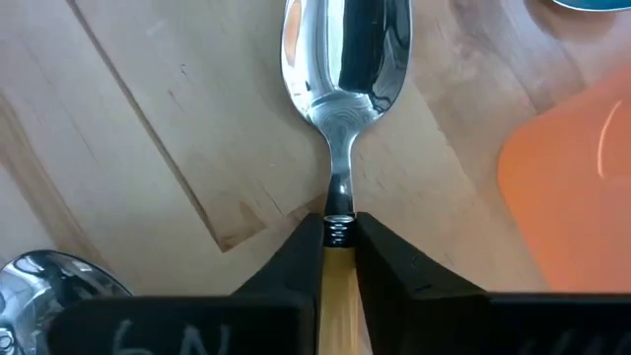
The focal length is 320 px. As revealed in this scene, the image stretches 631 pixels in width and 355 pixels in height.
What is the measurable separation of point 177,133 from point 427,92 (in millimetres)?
76

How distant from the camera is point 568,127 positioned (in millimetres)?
104

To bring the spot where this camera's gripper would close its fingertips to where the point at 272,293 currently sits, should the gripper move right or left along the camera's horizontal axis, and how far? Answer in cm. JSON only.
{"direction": "left", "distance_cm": 1.8}

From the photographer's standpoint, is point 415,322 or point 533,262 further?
point 533,262

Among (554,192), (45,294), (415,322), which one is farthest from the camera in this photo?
(554,192)

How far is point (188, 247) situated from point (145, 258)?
1.3 cm

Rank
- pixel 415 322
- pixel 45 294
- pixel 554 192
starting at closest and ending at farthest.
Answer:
pixel 415 322, pixel 45 294, pixel 554 192

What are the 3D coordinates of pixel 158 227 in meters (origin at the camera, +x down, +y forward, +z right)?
(0.015, 0.093, -0.045)

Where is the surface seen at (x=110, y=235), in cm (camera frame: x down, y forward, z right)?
(1.8, 9.1, -5.8)

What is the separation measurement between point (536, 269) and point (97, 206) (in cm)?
13.9

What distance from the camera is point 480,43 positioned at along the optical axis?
10.1 centimetres

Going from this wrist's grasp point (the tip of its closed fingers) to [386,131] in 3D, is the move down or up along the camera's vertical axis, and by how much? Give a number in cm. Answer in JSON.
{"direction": "up", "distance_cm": 3.1}

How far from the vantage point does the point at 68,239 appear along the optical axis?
90mm

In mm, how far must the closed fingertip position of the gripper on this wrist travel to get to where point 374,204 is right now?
16

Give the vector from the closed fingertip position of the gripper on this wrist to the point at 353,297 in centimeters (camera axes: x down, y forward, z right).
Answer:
(1.9, -1.2, 0.1)

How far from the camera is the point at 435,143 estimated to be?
0.326 ft

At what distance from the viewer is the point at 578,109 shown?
0.105 metres

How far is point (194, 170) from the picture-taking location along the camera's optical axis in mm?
93

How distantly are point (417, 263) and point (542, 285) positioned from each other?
6.6cm

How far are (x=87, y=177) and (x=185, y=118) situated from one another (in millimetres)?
32

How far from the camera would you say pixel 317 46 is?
94 mm

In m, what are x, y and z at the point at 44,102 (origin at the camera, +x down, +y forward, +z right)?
(-0.020, 0.088, -0.075)

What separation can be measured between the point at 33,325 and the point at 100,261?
20 millimetres

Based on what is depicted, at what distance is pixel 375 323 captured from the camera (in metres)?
0.083

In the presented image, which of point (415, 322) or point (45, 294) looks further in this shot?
point (45, 294)

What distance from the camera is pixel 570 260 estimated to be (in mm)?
106
